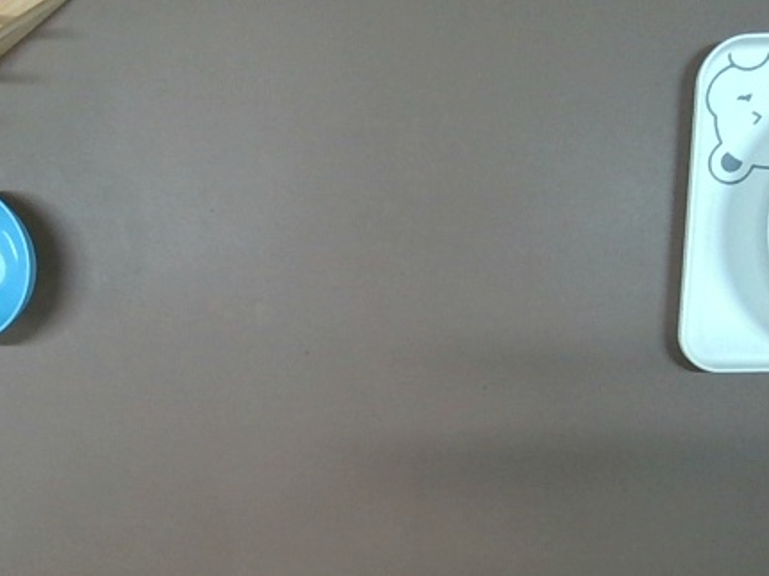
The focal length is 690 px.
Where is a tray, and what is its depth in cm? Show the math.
Pixel: (766, 84)
Endpoints: (762, 34), (762, 370)
Size in pixels = 370 − 34 = 336 px
True size ≈ 26.8 cm
Depth = focal length × true size / size in pixels = 690 × 26.8 / 336 = 55.0 cm
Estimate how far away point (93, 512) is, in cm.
64.7
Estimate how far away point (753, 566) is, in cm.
61.1
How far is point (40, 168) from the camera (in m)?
0.60
